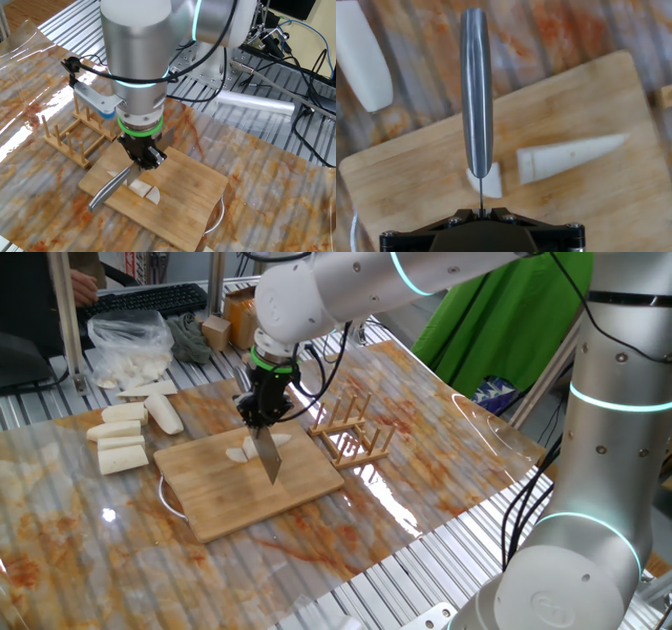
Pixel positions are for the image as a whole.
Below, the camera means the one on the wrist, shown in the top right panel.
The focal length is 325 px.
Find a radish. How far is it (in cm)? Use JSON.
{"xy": [570, 157], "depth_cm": 33.1}
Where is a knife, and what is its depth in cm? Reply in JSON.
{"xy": [476, 91], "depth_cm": 14.2}
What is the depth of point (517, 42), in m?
0.368
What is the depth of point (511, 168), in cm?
35.2
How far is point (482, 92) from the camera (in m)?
0.143
